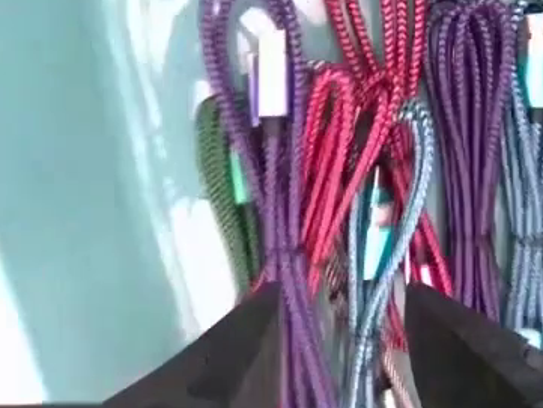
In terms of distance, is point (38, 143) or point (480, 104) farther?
point (38, 143)

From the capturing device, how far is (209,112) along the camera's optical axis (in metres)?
0.17

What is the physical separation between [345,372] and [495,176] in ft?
0.29

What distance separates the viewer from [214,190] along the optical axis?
0.554ft

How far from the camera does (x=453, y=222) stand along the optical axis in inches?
6.53

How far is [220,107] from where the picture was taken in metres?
0.16

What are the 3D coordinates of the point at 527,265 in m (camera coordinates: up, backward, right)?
(-0.022, -0.168, 0.091)

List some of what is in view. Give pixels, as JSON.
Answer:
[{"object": "USB-C cables", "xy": [370, 151]}]

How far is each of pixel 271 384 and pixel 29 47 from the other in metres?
0.14

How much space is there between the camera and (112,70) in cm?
17.0

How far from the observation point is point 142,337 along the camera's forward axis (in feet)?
0.64

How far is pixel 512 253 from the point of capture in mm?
172

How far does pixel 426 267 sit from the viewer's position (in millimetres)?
167

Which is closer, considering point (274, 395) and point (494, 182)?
point (274, 395)

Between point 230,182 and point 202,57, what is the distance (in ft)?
0.14

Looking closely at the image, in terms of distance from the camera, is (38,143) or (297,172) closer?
(297,172)

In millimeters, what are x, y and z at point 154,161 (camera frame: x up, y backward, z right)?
(15, -177, -41)

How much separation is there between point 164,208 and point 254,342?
11.4 cm
